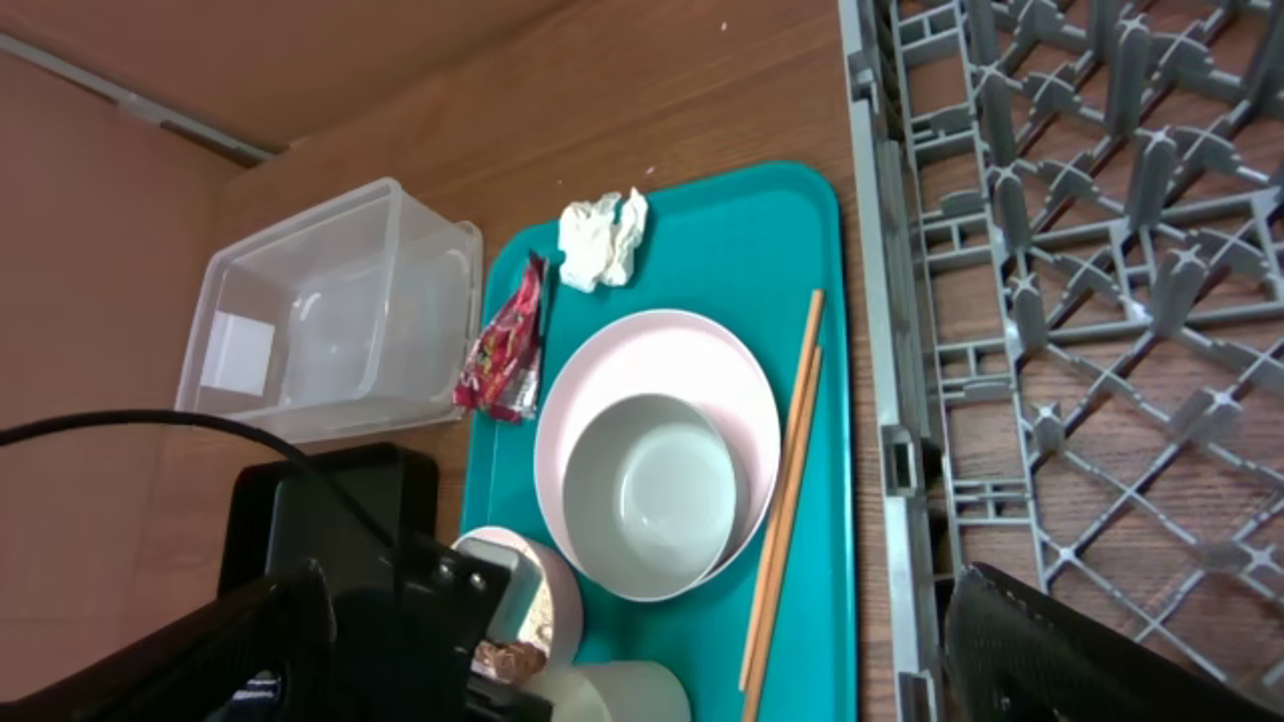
Trimming the picture strip by strip from its bottom, does the white tissue seen at [598, 241] survive longer than the white cup seen at [616, 690]? yes
In top-left-origin pixel coordinates, is the y of the white cup seen at [616, 690] minus the y of the red wrapper seen at [496, 390] positive or negative? positive
